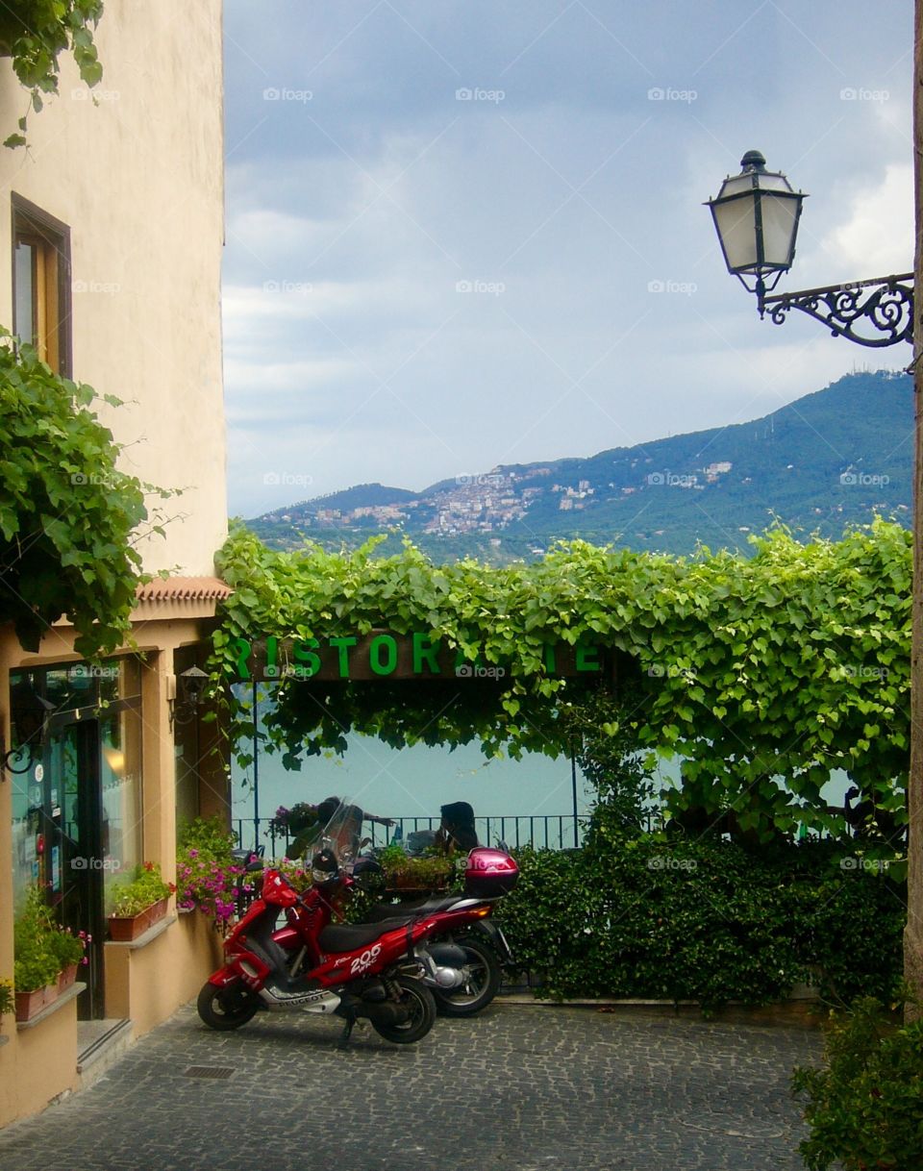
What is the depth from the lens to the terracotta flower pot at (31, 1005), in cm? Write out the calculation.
Edge pixels: (27, 991), (27, 1022)
Actual size across the view ≈ 17.1 cm
Apparent size = 1022 - 991 = 31 px
Focal length ≈ 1270 px
Depth = focal length × actual size / apparent size = 1270 × 17.1 / 31 = 700.5 cm
